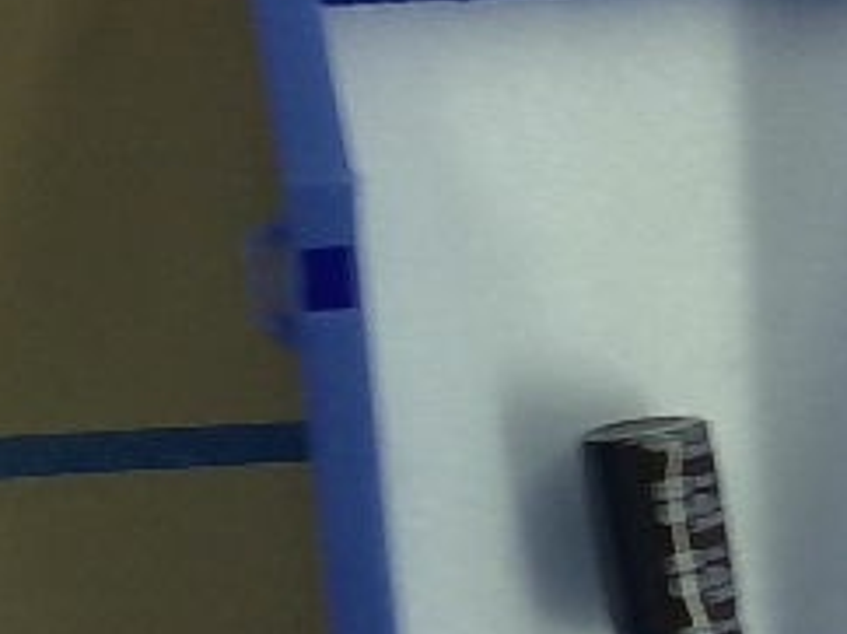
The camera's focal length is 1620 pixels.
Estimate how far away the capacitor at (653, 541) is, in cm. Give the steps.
Actual size: about 2.9 cm
Opposite edges: (600, 551), (725, 530)
Size in pixels = sqrt((725 - 600)^2 + (551 - 530)^2) = 127 px
Distance = focal length * actual size / size in pixels = 1620 * 2.9 / 127 = 37.0 cm
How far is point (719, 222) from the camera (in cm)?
39.2
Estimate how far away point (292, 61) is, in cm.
29.3
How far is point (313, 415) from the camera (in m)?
0.283
